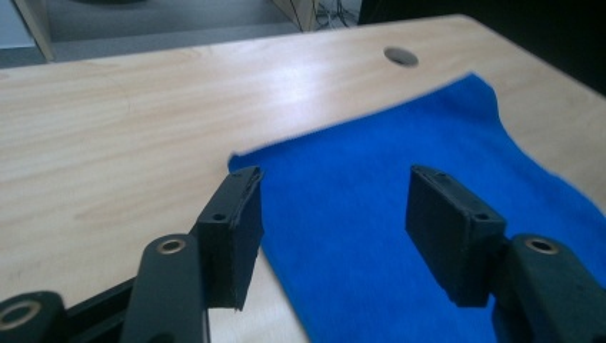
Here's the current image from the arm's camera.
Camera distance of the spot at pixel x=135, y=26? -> 1397 mm
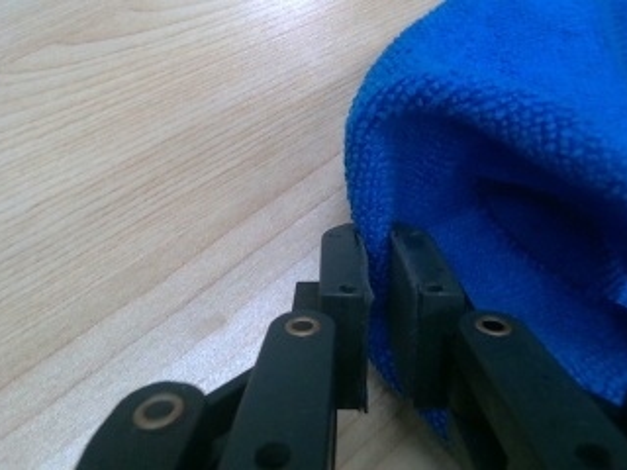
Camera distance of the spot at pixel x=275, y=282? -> 123 mm
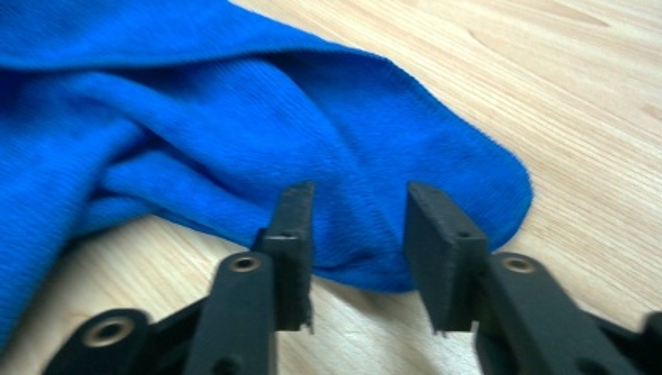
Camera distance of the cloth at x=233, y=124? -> 134 mm
